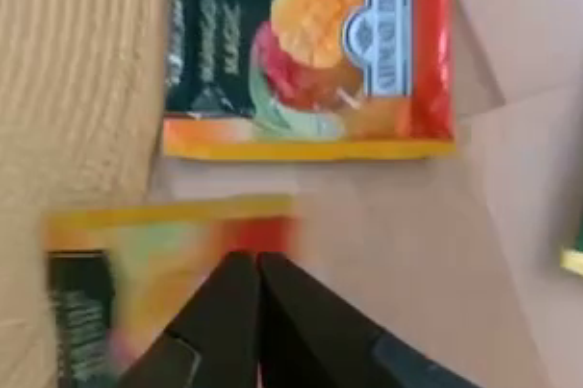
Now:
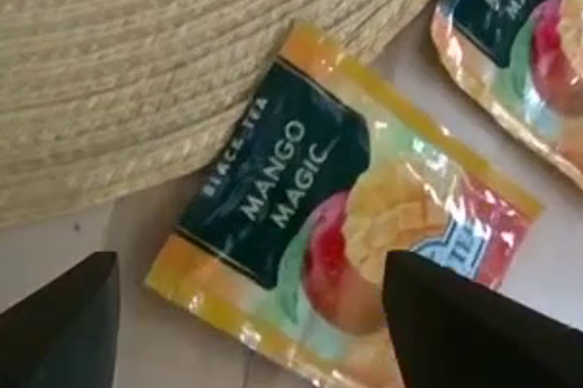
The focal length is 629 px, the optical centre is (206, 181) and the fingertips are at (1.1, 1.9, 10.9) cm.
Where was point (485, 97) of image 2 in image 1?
[253, 150]
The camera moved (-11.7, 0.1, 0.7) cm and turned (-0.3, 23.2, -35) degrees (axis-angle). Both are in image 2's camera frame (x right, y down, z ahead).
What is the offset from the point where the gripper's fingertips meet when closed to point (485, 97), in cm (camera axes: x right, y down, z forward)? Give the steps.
Same point in image 1: (253, 150)
Lens distortion: small
Corrected for the turn = (253, 150) rotated by (0.3, -23.2, 35) degrees = (18, 101)
Shift in x = 18 - 485 = -467 px
Pixels from centre = 18 - 206 = -188 px
Depth = (focal length * move right - pixels from centre * move ahead) / shift = (629 * (-11.7) - (-188) * 0.7) / (-467) = (-7359.3 - (-131.6)) / (-467) = -7227.7 / (-467) = 15.5 cm
Right of the camera = (x - centre x) * depth / focal length = (485 - 206) * 15.5 / 629 = 6.9 cm
Down from the camera = (y - centre y) * depth / focal length = (97 - 181) * 15.5 / 629 = -2.1 cm
Offset = (right, down, depth) - fingertips = (6.9, -2.1, 15.5) - (1.1, 1.9, 10.9) = (5.8, -4.0, 4.6) cm
Between the fingers? no
